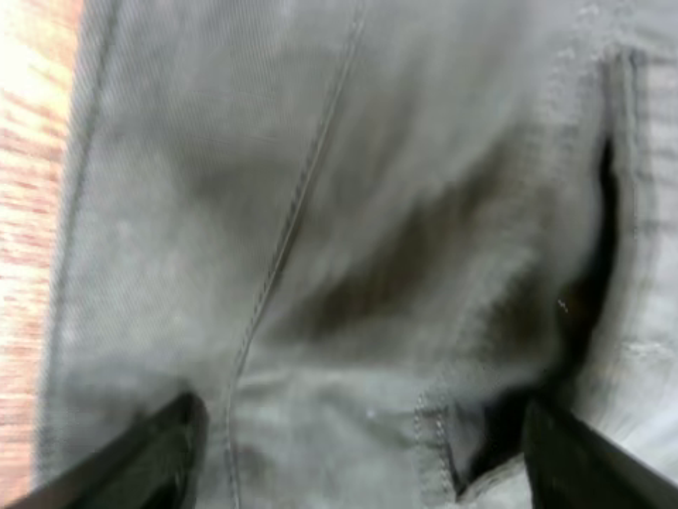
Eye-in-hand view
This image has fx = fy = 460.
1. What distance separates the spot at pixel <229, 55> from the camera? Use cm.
8.9 cm
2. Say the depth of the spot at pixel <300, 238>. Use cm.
10.7 cm
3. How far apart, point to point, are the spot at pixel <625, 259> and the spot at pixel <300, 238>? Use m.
0.114 m
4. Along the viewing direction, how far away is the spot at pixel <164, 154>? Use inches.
3.7 in
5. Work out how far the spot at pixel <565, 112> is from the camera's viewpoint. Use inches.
4.7 in
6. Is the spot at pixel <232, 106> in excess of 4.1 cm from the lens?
Yes
